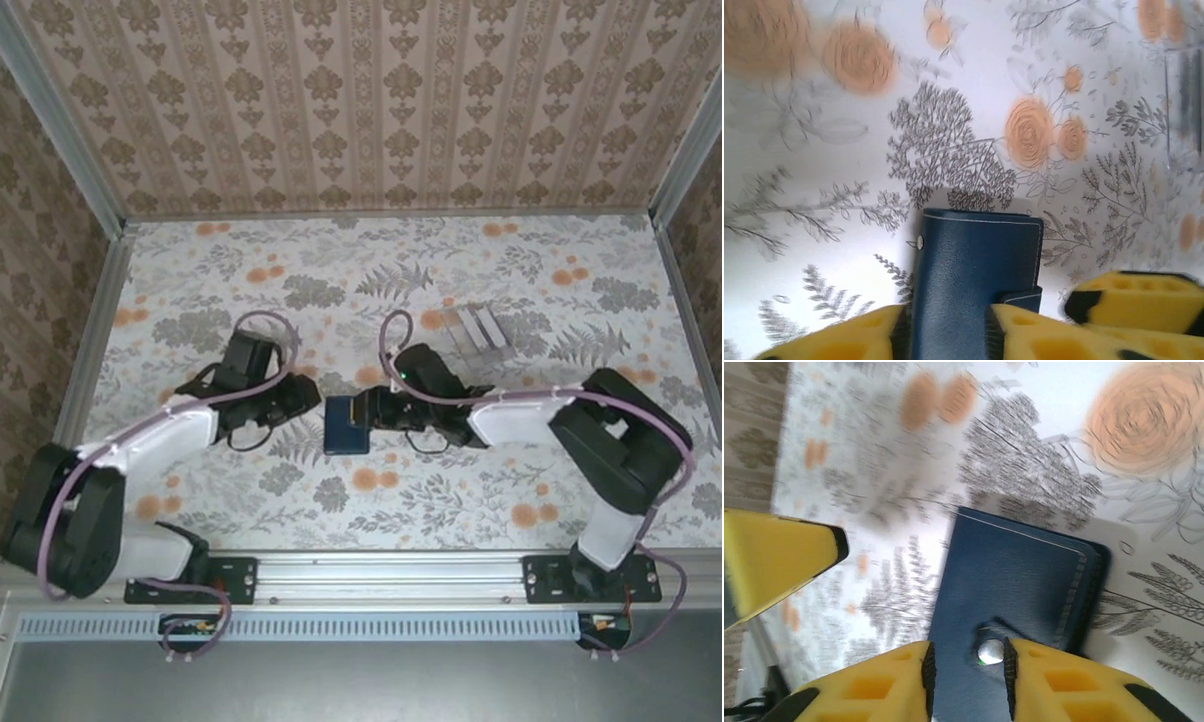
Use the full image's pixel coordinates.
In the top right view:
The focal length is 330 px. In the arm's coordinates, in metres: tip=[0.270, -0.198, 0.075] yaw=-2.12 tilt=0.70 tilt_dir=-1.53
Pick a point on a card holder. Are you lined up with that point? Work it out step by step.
Card holder: at (978, 258)
Spot straight below the gripper: (868, 269)
Offset right in the picture: about 0.048 m
Offset up in the picture: about 0.001 m
Picture right, in the arm's axes = (cos(yaw), sin(yaw)) = (cos(-2.12), sin(-2.12)) = (-0.522, -0.853)
Picture up, in the arm's axes = (-sin(yaw), cos(yaw)) = (0.853, -0.522)
Move = offset right * picture right + offset up * picture up = 0.048 * (-0.522, -0.853) + 0.001 * (0.853, -0.522) = (-0.024, -0.041) m
Target = tip + move = (0.270, -0.198) + (-0.024, -0.041) = (0.246, -0.239) m
Length of the move = sqrt((-0.024)^2 + (-0.041)^2) = 0.048 m
Lined up (within 0.02 m)? 0.048 >= 0.02, so no
